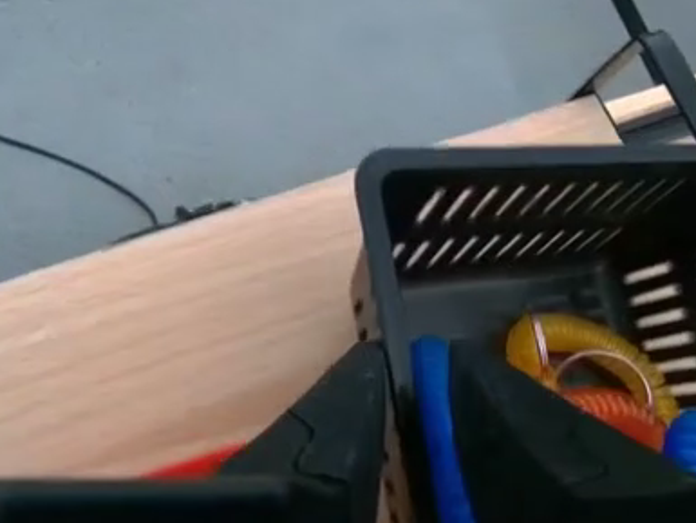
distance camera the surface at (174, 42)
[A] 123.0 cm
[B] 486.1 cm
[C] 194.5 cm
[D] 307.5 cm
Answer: A
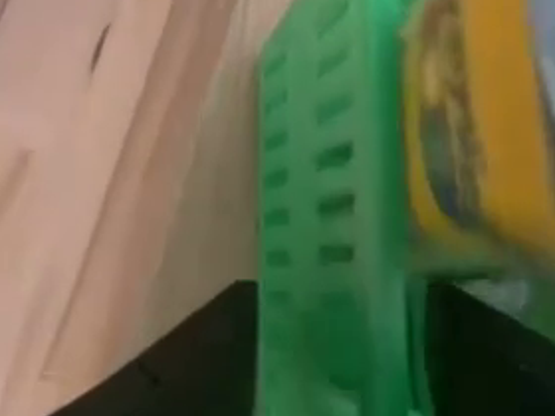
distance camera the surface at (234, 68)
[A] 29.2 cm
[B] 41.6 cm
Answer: A
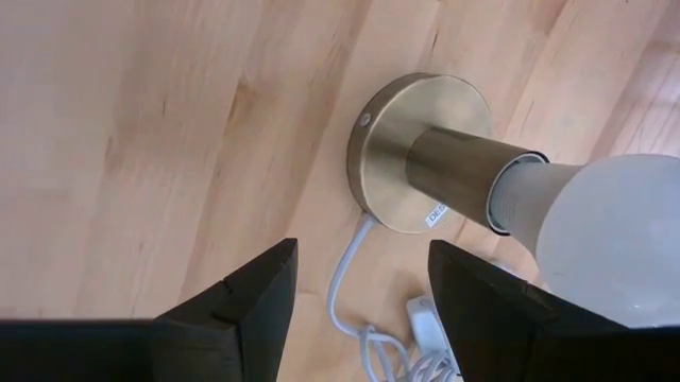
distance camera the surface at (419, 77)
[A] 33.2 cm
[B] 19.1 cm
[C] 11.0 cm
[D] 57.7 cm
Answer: B
